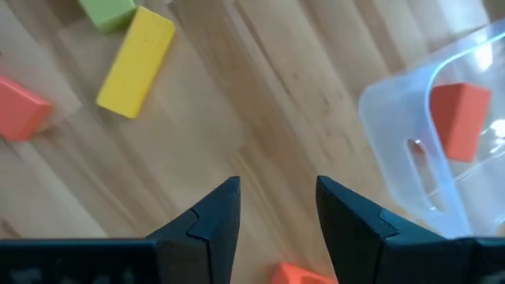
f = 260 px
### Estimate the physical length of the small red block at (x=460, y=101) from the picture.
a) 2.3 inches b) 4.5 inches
a

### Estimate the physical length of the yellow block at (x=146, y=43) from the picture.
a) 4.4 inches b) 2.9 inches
b

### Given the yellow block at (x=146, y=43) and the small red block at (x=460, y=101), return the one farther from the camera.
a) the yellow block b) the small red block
b

